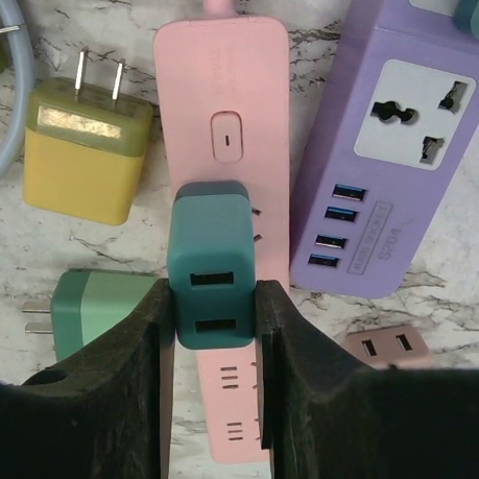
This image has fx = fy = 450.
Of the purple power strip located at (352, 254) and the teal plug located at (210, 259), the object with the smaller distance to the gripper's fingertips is the teal plug.
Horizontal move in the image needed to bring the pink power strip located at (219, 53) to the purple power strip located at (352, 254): right.
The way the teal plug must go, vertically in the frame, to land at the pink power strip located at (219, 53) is up.
